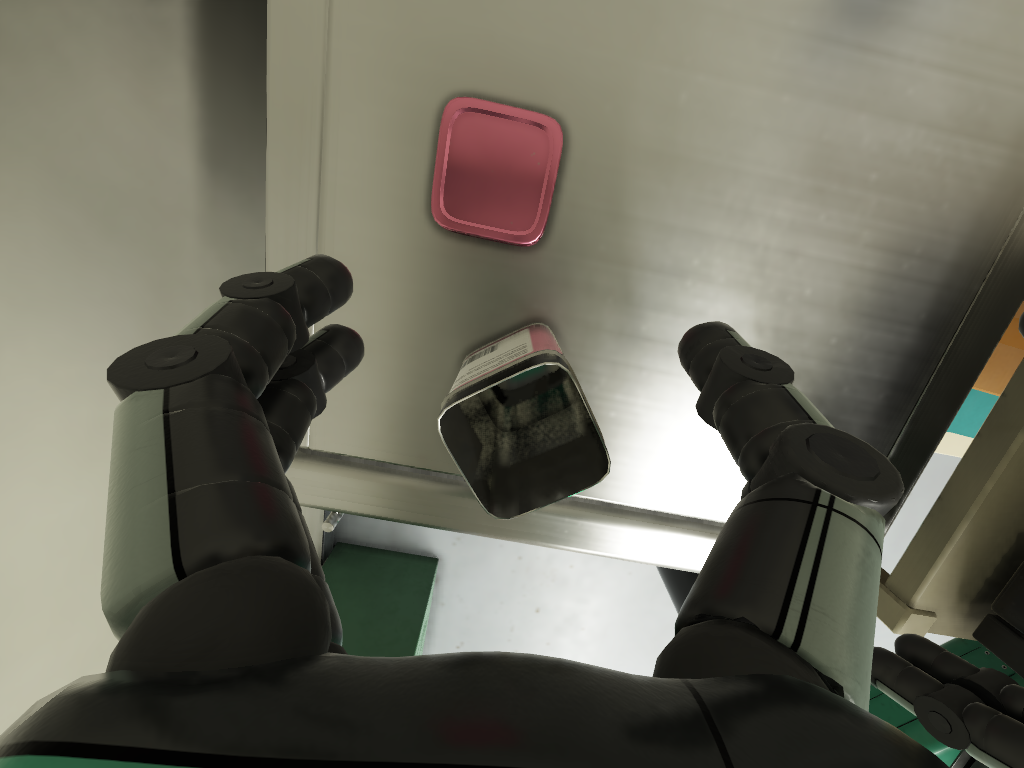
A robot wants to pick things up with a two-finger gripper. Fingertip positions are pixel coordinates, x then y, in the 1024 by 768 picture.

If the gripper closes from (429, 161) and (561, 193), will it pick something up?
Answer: Yes

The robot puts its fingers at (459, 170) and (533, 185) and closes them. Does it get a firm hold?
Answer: No

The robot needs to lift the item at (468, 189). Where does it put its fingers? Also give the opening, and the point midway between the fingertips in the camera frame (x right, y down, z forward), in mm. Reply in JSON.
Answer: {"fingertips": [[428, 163], [562, 192]], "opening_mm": 90, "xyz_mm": [-10, -136, 261]}

